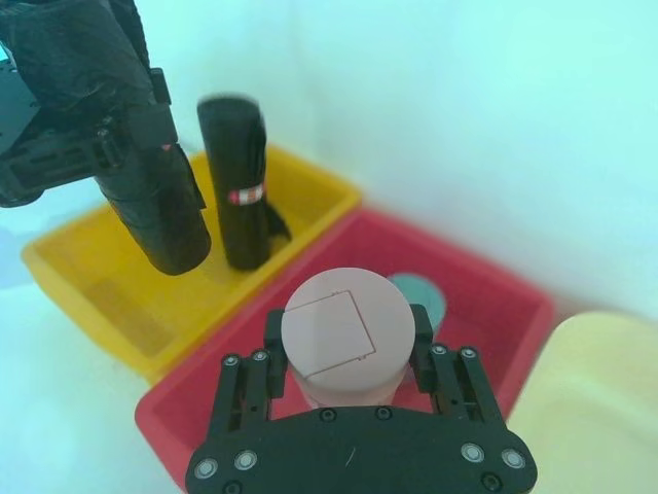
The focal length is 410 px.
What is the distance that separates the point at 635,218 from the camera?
0.814 feet

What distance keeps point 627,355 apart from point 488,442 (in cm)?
24.5

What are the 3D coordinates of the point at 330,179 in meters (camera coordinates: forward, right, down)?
(0.390, 0.000, -0.065)

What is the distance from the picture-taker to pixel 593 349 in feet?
0.948

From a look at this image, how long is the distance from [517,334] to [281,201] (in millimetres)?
269

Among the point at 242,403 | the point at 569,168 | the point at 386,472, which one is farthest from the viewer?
the point at 569,168

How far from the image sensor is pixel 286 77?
14.57 inches

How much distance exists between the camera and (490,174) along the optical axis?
296 mm

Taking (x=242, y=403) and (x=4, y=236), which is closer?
(x=242, y=403)

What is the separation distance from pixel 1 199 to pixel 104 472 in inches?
8.21

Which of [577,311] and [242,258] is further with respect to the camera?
[242,258]

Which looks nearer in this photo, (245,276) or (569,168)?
(569,168)

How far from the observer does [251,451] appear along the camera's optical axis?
102 mm

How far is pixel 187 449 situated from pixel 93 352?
0.161 meters

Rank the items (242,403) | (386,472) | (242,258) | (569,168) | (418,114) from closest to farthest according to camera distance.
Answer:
(386,472), (242,403), (569,168), (418,114), (242,258)

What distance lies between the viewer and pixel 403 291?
0.277m

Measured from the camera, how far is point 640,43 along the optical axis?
0.657ft

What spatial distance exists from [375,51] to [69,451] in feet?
1.186

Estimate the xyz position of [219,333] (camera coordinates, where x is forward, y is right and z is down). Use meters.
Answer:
(0.270, -0.075, 0.058)

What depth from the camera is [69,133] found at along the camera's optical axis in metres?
0.160

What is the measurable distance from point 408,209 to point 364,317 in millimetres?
227

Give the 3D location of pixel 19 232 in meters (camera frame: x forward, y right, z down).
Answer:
(0.404, -0.315, -0.015)

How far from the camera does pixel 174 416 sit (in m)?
0.249
